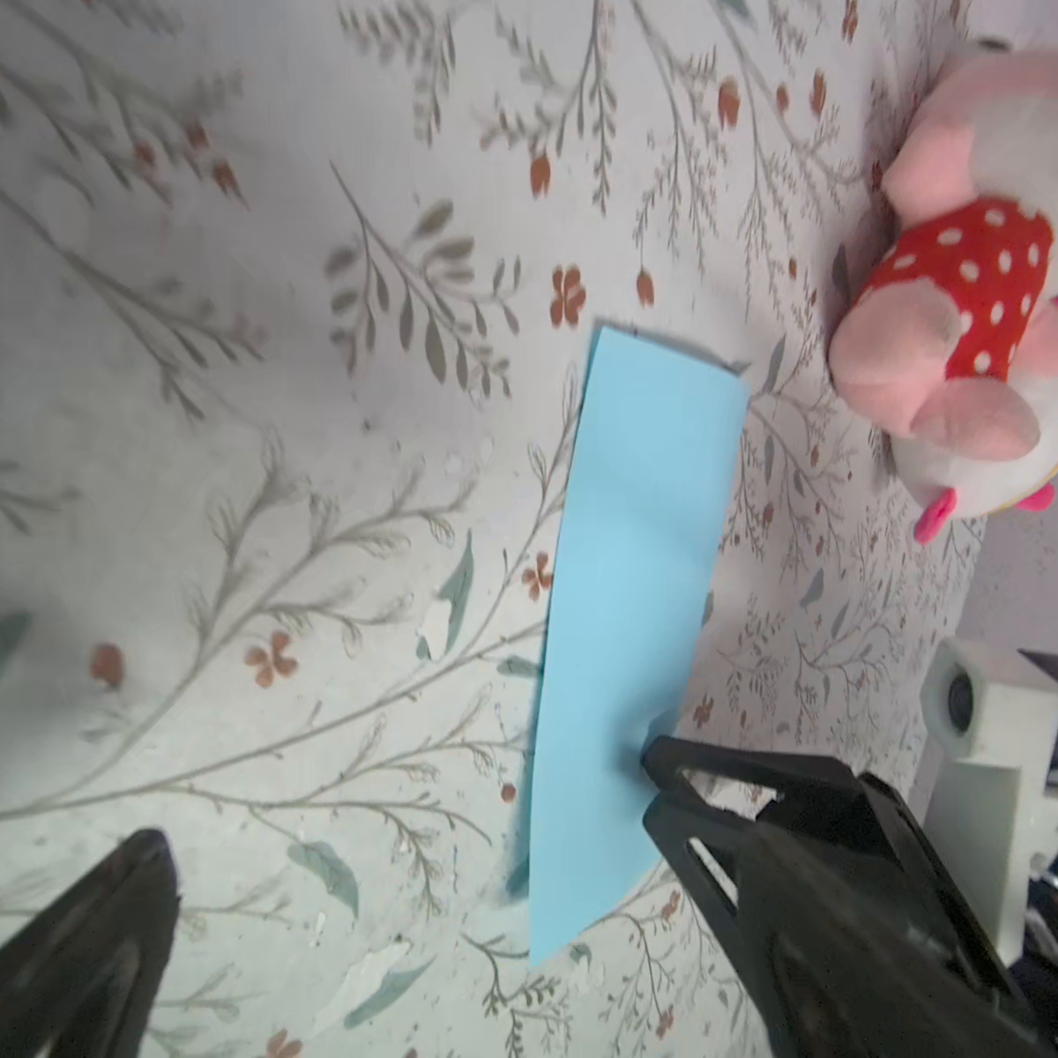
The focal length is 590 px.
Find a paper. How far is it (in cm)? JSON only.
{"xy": [662, 406], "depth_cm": 21.5}
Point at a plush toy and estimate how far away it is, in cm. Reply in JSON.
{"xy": [1009, 182], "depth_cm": 26.2}
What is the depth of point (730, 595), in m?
0.276
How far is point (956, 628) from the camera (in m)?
0.690
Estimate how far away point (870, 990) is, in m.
0.067
